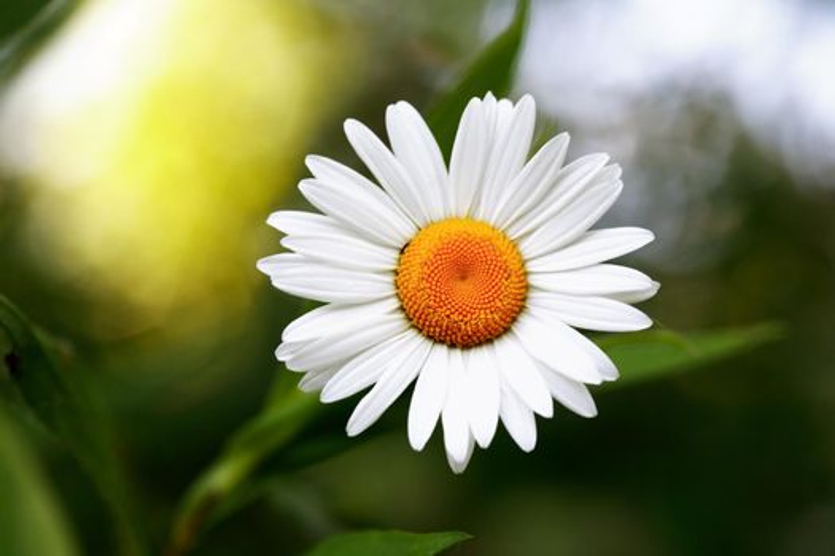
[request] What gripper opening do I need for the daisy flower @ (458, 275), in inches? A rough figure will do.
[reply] 2 inches.
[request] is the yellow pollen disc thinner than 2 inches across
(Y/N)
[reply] Y.
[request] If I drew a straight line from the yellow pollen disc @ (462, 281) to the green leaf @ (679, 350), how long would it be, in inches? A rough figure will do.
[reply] 3 inches.
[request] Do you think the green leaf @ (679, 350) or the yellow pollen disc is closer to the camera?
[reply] The yellow pollen disc.
